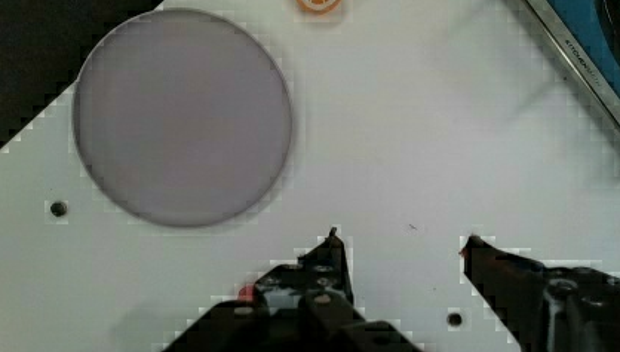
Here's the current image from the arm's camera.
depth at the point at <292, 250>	0.53 meters.
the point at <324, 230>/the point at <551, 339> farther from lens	The point at <324, 230>.
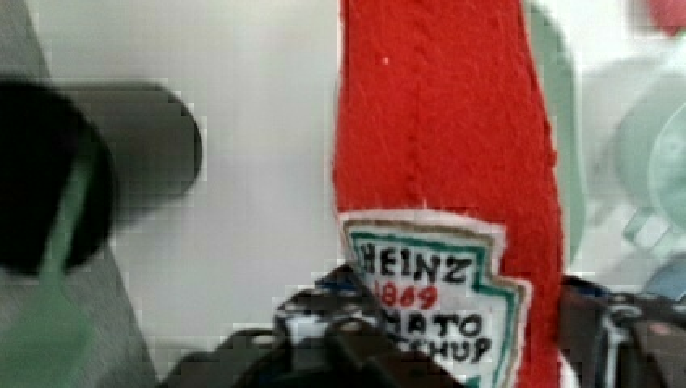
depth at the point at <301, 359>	0.11 meters.
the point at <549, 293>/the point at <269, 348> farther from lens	The point at <549, 293>.
